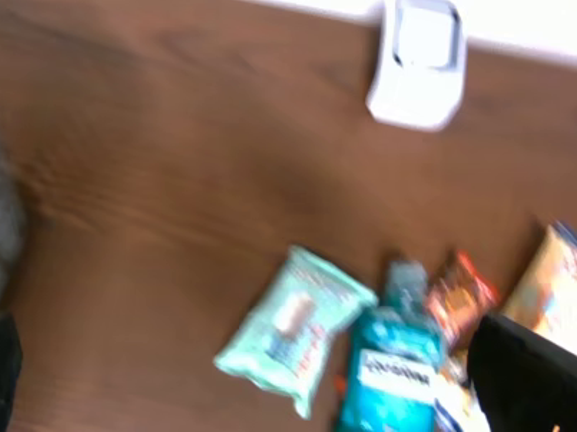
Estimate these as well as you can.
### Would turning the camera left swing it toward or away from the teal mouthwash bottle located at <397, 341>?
away from

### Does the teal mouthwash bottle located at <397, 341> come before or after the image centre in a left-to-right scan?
after

